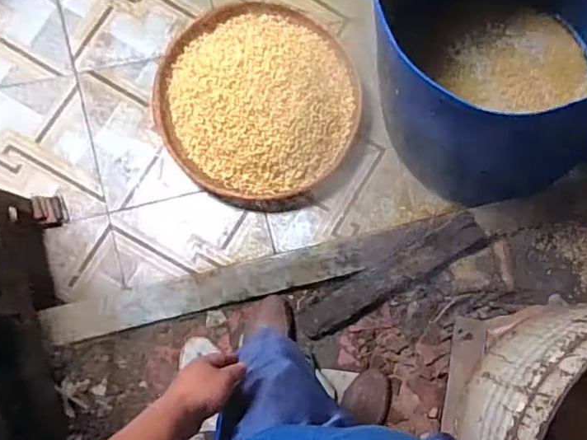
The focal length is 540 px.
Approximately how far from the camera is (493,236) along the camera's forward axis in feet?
4.17

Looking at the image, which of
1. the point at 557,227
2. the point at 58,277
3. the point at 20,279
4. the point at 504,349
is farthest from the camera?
the point at 58,277

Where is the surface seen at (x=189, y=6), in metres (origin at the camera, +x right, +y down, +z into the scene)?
(-0.275, -0.598, 1.681)

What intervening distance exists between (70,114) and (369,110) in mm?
820

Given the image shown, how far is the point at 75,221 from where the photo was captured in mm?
1576

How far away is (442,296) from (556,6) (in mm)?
834

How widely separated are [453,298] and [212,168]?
28.56 inches

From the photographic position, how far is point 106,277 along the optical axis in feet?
5.09

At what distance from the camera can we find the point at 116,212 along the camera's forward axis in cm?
157.5

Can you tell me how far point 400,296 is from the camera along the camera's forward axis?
1.31 meters

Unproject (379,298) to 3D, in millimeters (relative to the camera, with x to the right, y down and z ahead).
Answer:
(219, 198, 1316)

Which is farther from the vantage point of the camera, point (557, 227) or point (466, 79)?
point (466, 79)

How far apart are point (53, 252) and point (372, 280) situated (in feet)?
2.78

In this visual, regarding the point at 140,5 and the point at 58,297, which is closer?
the point at 58,297

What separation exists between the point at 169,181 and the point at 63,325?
456 millimetres

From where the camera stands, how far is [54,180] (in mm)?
1599

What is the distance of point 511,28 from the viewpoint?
1.42 m

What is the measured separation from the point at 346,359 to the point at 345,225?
1.269 ft

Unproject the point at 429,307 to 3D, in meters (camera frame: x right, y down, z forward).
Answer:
(0.341, 0.219, 1.283)

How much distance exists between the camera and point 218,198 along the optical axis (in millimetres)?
1536

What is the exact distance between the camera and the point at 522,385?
80.0 cm

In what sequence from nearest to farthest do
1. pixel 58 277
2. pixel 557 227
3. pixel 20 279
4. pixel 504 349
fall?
pixel 504 349
pixel 557 227
pixel 20 279
pixel 58 277
